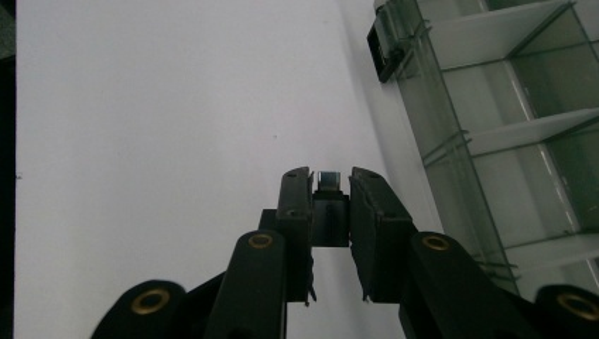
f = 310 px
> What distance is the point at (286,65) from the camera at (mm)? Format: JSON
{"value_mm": 167}
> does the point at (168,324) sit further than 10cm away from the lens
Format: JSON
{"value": false}
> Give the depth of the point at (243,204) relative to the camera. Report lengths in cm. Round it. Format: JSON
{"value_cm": 15}
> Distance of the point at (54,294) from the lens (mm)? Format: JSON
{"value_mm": 140}
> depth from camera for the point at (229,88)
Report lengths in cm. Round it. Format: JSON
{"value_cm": 16}
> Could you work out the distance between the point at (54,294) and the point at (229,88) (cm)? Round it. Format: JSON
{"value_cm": 13}
